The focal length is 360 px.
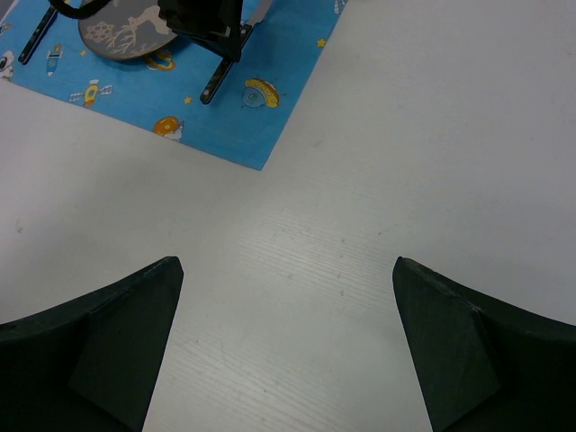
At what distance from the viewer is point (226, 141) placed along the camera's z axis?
41.4cm

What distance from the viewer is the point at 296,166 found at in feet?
1.258

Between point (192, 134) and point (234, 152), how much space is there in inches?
2.53

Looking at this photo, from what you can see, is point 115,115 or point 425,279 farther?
point 115,115

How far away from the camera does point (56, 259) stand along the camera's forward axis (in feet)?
1.385

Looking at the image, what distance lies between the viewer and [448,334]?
96 mm

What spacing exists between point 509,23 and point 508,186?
0.617ft

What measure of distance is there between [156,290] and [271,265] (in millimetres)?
238

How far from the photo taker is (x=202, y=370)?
34.2cm

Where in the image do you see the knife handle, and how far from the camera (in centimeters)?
(213,90), 42.6 centimeters

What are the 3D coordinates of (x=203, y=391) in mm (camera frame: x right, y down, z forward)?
(-77, 168, 336)

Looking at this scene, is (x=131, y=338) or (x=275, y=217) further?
(x=275, y=217)

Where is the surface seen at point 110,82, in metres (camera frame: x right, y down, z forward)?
(-0.242, -0.184, 0.488)

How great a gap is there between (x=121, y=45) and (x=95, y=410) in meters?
0.525

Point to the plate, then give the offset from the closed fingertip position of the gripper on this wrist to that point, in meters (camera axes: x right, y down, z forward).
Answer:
(118, 31), offset (-0.239, -0.284, 0.354)

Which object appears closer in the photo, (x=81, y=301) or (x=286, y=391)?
(x=81, y=301)

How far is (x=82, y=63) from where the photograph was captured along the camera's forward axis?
1.682ft

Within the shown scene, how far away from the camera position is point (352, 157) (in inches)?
14.61

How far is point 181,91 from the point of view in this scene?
45.2cm
